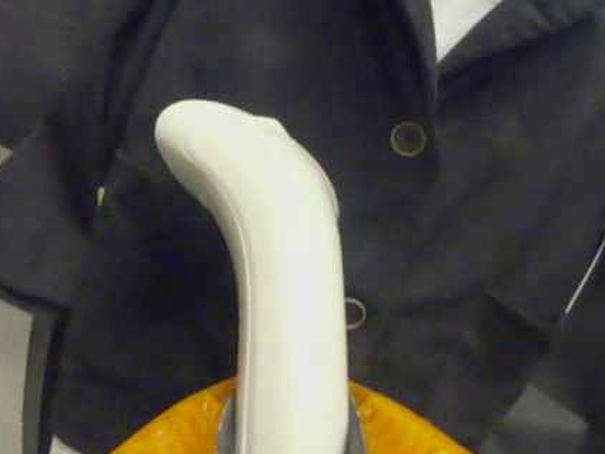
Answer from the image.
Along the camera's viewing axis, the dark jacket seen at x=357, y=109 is 25.1 cm out.
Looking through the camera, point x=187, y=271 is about 24.7 cm away.
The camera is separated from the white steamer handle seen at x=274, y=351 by 11.3 cm.
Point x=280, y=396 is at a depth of 10.7 cm.
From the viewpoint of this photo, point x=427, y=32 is 23.1 cm away.
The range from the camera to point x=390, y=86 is 24.9 cm.
